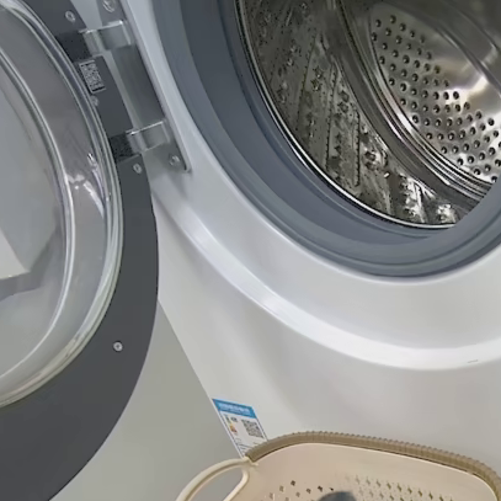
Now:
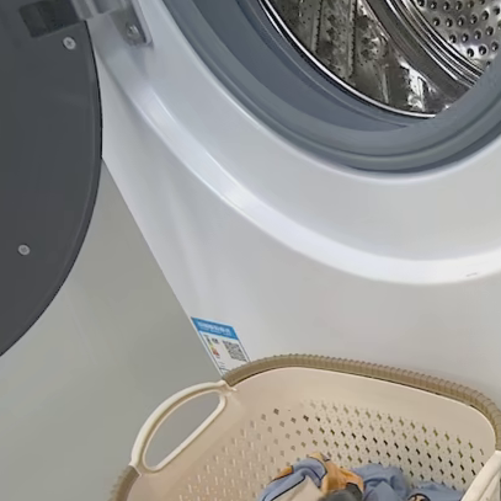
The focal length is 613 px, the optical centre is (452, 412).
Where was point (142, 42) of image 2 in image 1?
[182, 169]
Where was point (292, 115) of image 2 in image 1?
[315, 229]
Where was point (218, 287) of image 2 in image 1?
[241, 372]
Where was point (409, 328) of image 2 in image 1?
[417, 406]
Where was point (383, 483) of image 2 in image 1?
out of view
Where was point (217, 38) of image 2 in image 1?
[251, 168]
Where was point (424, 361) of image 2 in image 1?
[430, 435]
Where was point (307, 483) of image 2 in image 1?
out of view
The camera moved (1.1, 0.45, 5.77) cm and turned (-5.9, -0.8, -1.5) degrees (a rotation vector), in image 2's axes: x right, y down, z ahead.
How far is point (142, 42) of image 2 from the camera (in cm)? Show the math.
In image 1: (182, 169)
Lens distortion: too large to triangulate
Estimated depth ≈ 43.6 cm
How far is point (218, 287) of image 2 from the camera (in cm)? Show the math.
In image 1: (241, 372)
Lens distortion: small
Corrected for the turn = (241, 372) rotated by (5.9, 0.8, 1.5) degrees = (250, 303)
Disparity in x = 250 − 218 = 32 px
Pixels from centre = 250 − 452 = -202 px
Depth = (focal length × move right − pixels from centre × move ahead) / disparity = (613 × 1.1 − (-202) × 5.77) / 32 = (674.3 − (-1165.54)) / 32 = 1839.84 / 32 = 57.5 cm
